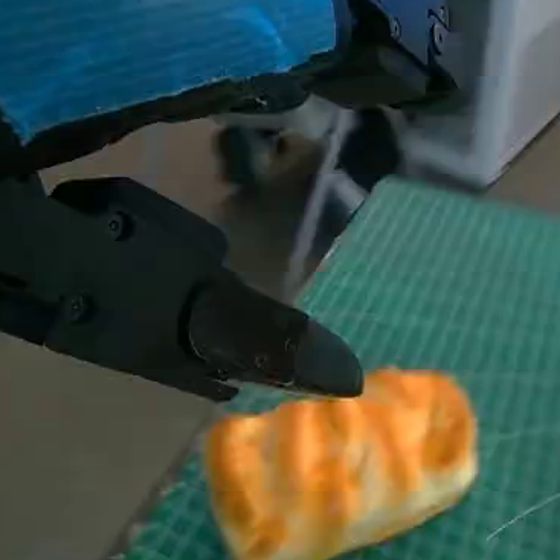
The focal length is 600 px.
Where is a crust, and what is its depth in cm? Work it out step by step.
Location: (339, 467)
Opposite edges: (213, 508), (476, 430)
Apparent size = √((476 − 213)² + (508 − 430)²) = 274 px
Real size ≈ 9.9 cm
Depth = focal length × real size / apparent size = 600 × 9.9 / 274 = 21.7 cm
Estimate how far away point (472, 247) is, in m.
0.383
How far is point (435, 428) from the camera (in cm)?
22.0
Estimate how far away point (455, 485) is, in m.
0.217
